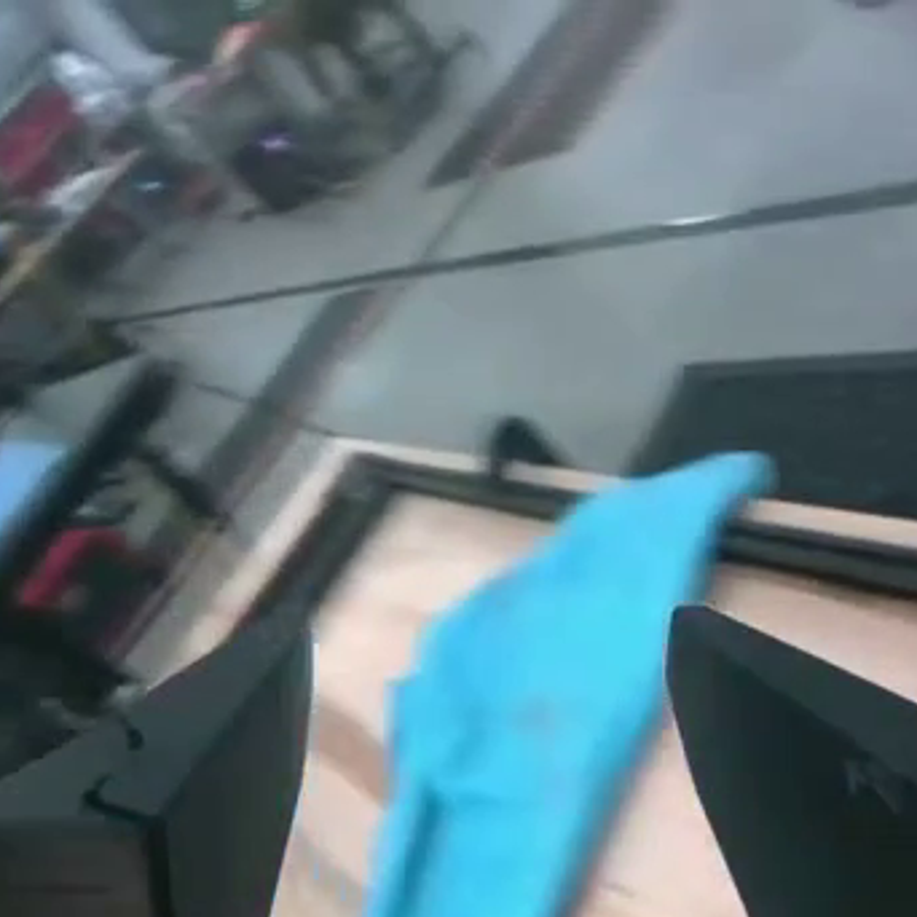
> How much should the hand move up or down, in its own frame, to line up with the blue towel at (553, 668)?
23.2 cm down.
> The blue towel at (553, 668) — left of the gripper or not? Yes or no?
No.
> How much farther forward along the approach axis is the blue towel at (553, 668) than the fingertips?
35.9 cm.
